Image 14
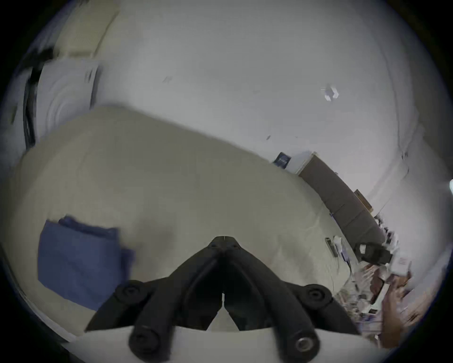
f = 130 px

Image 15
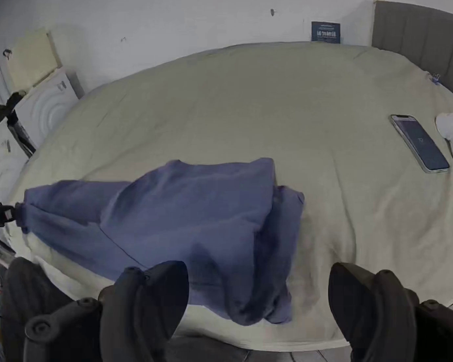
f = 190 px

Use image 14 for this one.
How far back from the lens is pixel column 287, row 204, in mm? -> Approx. 738 mm.
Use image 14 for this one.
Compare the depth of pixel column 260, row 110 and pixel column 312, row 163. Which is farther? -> Pixel column 312, row 163.
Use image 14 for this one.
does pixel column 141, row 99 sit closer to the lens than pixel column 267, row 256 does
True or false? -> False.
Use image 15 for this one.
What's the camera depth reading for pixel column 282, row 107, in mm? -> Approx. 325 mm.
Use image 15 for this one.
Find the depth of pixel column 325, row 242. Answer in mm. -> Approx. 165 mm.
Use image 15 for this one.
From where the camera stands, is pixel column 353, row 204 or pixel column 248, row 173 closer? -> Pixel column 353, row 204.
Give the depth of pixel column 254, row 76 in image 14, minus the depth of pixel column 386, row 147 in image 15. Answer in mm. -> 585 mm.
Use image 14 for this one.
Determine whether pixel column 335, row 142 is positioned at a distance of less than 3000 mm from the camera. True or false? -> True.
